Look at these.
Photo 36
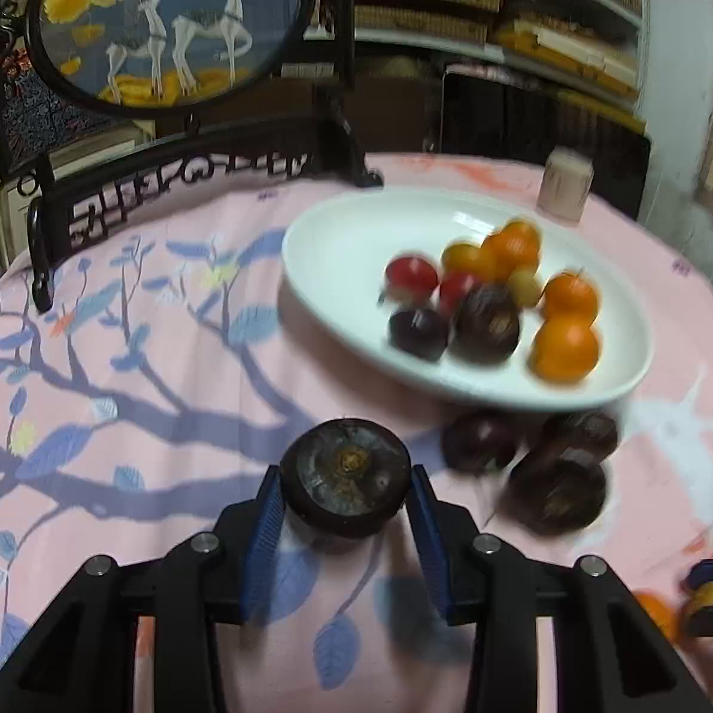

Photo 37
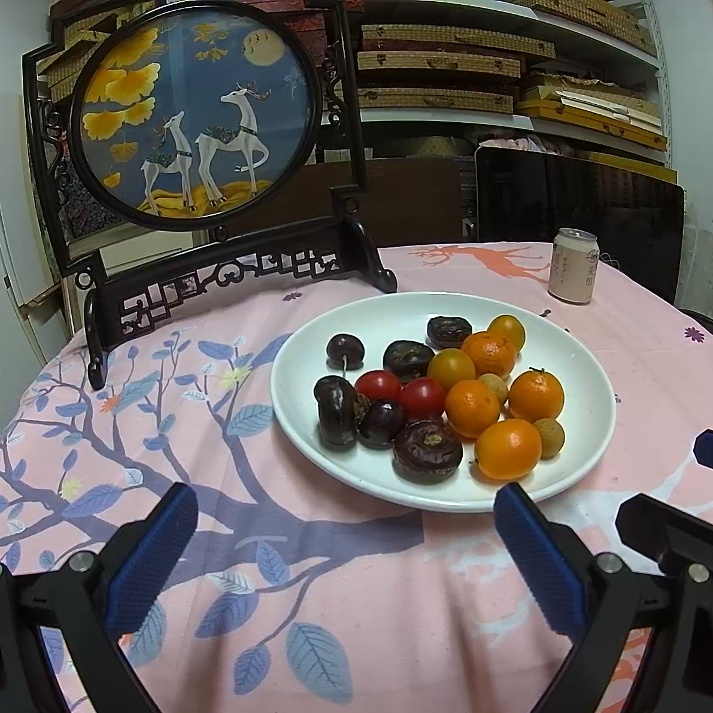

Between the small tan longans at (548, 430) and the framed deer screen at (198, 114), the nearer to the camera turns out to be the small tan longans.
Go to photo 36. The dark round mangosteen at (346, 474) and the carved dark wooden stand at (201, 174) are 37 cm apart.
